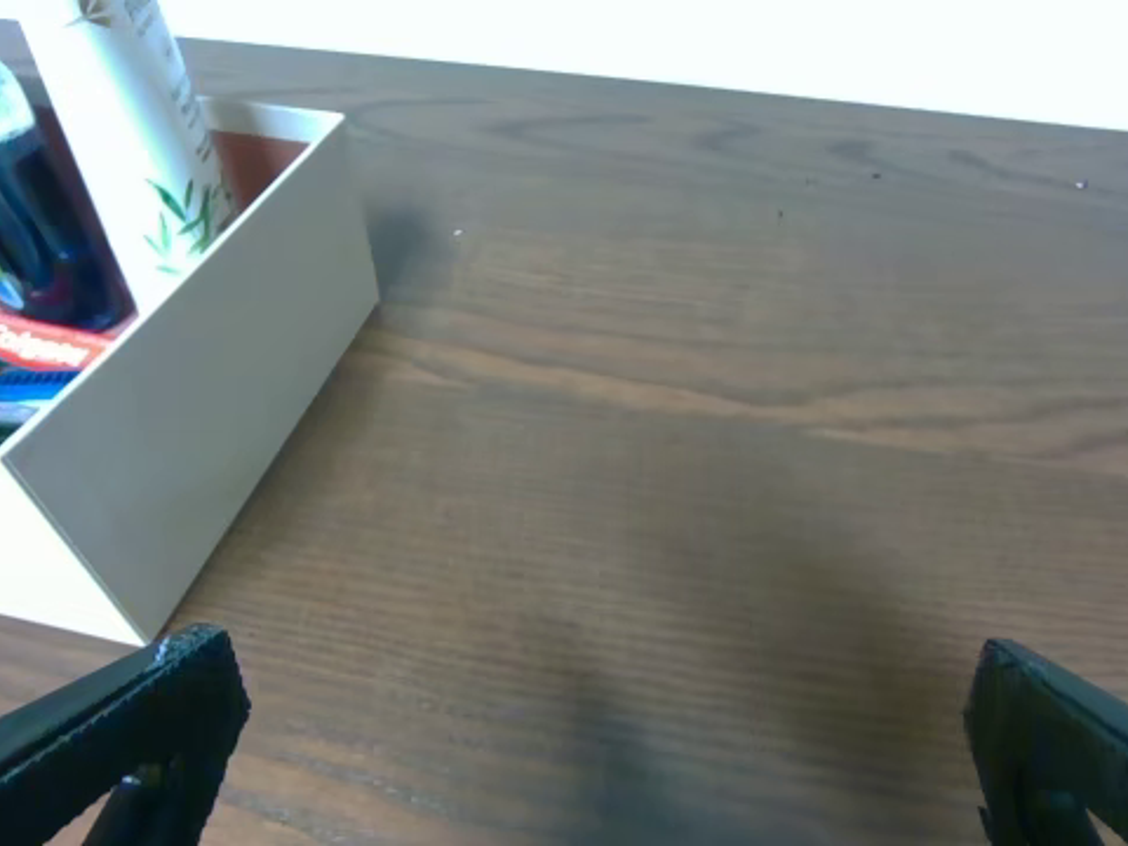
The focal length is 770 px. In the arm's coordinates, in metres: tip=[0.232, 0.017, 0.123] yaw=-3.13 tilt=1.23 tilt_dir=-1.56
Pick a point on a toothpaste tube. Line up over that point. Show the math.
Toothpaste tube: pixel (27, 344)
Going straight down, the gripper lands: below the picture
Error right in the picture: about -0.230 m
Error up in the picture: about 0.197 m
Picture right, in the arm's axes = (cos(yaw), sin(yaw)) = (cos(-3.13), sin(-3.13)) = (-1.000, -0.012)
Picture up, in the arm's axes = (-sin(yaw), cos(yaw)) = (0.012, -1.000)
Move = error right * picture right + error up * picture up = -0.230 * (-1.000, -0.012) + 0.197 * (0.012, -1.000) = (0.232, -0.194) m
Target = tip + move = (0.232, 0.017) + (0.232, -0.194) = (0.464, -0.177) m
Distance to move = sqrt(0.232^2 + (-0.194)^2) = 0.302 m
Already lined up (within 0.02 m)? 0.302 >= 0.02, so no
